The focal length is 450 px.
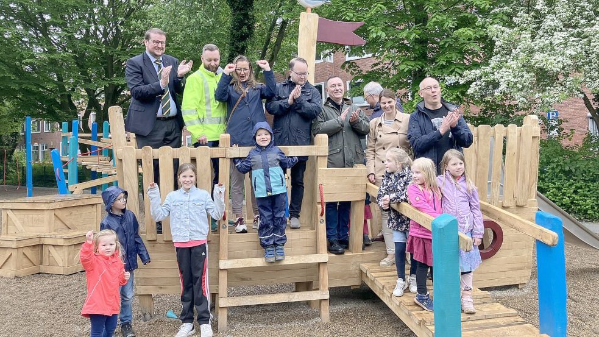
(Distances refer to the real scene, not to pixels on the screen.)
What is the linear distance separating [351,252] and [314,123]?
1417mm

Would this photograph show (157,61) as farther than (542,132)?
No

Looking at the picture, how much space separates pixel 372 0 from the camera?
11969 mm

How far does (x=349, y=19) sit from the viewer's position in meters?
11.4

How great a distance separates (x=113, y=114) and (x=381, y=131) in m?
2.73

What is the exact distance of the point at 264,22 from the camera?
17.5 meters

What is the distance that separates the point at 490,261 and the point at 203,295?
330cm

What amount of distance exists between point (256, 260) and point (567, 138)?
35.6ft

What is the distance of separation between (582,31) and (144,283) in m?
10.3

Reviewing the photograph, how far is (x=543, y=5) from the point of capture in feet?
34.0

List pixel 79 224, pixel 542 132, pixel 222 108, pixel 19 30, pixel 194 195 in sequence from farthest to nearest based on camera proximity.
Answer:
pixel 19 30, pixel 542 132, pixel 79 224, pixel 222 108, pixel 194 195

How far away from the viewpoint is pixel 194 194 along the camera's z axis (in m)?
4.05

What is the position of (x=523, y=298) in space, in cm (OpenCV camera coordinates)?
(253, 147, 512)

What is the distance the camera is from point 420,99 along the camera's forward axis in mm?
10836

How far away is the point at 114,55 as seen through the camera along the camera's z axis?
18.3 m

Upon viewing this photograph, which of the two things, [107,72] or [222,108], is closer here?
[222,108]

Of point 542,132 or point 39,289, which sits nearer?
point 39,289

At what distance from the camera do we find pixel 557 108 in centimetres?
1820

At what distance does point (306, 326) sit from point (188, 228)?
151 cm

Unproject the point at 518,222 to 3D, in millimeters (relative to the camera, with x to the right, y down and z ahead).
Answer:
(1720, 422, 3559)

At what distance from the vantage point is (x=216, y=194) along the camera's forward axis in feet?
13.1

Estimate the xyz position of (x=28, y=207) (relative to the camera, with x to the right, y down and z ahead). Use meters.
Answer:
(-4.18, 0.60, 6.99)

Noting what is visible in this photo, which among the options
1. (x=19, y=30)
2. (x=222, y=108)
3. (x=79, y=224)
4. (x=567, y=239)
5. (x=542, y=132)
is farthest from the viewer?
(x=19, y=30)
